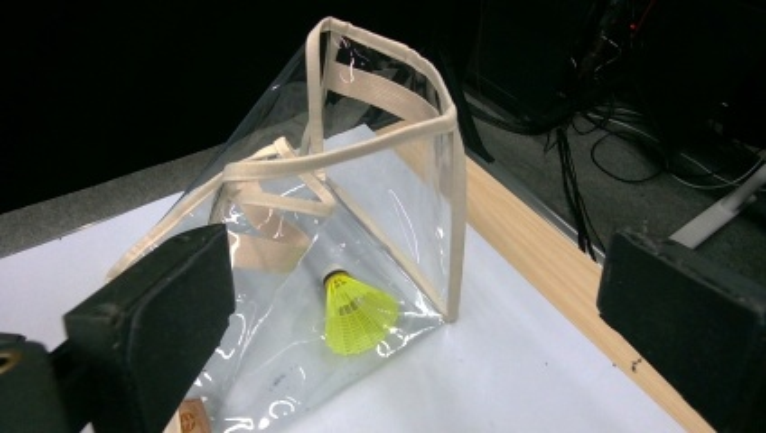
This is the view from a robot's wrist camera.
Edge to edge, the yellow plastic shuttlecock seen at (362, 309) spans 6 cm.
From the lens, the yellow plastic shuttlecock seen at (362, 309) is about 34 cm away.
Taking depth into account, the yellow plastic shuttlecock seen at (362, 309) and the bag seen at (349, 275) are 3 cm apart.
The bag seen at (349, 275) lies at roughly 35 cm from the camera.
